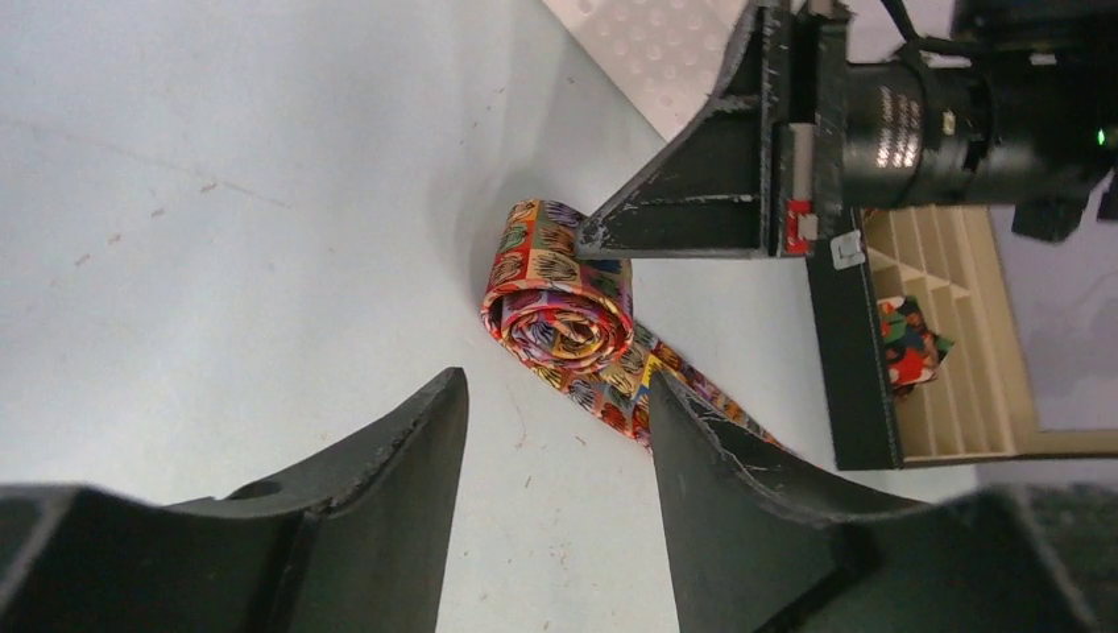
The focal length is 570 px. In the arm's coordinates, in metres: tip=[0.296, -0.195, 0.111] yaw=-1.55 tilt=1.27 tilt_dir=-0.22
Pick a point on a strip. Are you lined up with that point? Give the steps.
Strip: pixel (557, 303)
Spot straight below the gripper: (392, 423)
Gap right in the image ≈ 0.049 m
Gap up in the image ≈ 0.049 m
Image right, in the arm's axes = (cos(yaw), sin(yaw)) = (cos(-1.55), sin(-1.55)) = (0.021, -1.000)
Image up, in the arm's axes = (-sin(yaw), cos(yaw)) = (1.000, 0.021)
Move = gap right * image right + gap up * image up = 0.049 * (0.021, -1.000) + 0.049 * (1.000, 0.021) = (0.050, -0.048) m
Target = tip + move = (0.296, -0.195) + (0.050, -0.048) = (0.346, -0.243) m
Distance to move = sqrt(0.050^2 + (-0.048)^2) = 0.069 m
Lined up (within 0.02 m)? 0.069 >= 0.02, so no
